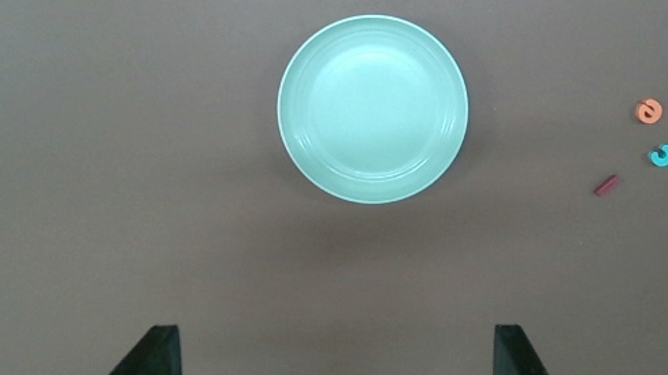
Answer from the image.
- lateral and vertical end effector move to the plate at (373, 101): right: 1.0 cm and up: 6.3 cm
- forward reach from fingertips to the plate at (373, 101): 41.1 cm
